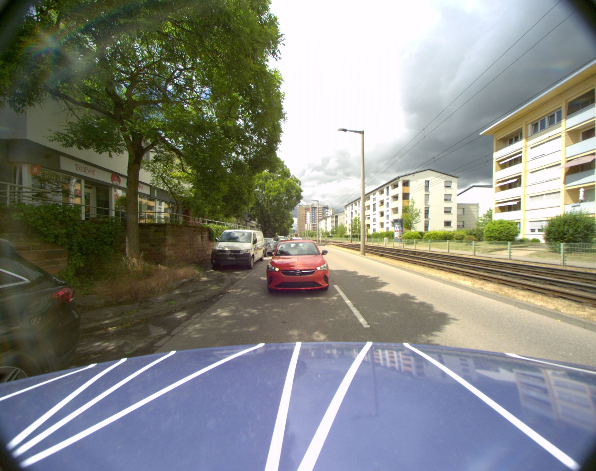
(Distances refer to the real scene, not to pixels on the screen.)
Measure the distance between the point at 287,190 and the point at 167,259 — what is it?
24.6m

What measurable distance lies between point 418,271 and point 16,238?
36.2 feet

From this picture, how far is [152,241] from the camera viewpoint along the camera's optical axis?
770cm

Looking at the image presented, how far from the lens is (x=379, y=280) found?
23.5 feet

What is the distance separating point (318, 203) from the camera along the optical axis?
47503 millimetres

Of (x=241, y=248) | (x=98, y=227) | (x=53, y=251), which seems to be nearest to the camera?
(x=53, y=251)

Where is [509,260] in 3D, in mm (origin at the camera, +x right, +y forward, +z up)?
(12461, 12418, -1367)

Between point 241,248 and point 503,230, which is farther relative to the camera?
point 503,230

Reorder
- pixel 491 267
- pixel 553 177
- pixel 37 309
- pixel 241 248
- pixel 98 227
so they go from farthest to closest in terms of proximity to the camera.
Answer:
pixel 553 177
pixel 491 267
pixel 241 248
pixel 98 227
pixel 37 309

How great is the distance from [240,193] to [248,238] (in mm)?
4660

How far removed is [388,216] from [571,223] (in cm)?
3596

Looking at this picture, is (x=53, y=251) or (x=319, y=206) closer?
(x=53, y=251)

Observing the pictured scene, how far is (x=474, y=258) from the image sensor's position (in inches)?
565

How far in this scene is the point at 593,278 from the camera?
7884mm

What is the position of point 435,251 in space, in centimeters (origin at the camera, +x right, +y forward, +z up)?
(1247, 1920, -127)

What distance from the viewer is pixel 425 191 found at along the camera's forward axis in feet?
140

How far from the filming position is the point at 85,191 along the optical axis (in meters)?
9.51

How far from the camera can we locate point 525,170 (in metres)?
22.8

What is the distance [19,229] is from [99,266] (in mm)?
2692

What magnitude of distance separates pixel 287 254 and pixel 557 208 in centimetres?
2783

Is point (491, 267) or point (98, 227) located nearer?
point (98, 227)

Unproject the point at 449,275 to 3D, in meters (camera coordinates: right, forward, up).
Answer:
(5.78, 8.05, -1.46)

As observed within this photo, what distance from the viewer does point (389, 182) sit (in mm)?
47472
